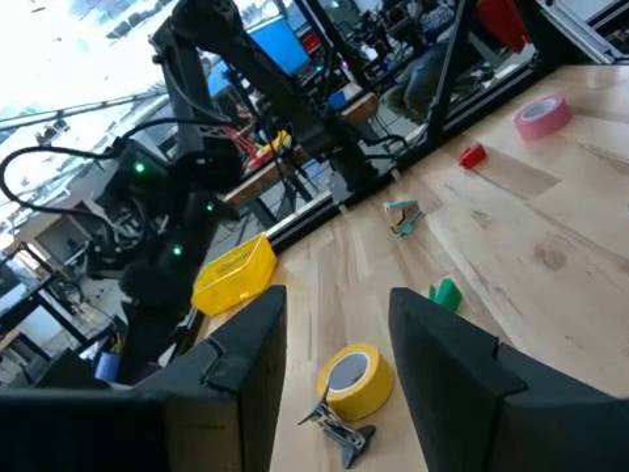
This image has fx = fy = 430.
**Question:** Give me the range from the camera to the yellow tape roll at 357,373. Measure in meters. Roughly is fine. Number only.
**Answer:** 0.35

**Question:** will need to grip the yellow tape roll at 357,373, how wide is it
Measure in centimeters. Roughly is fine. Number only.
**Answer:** 6

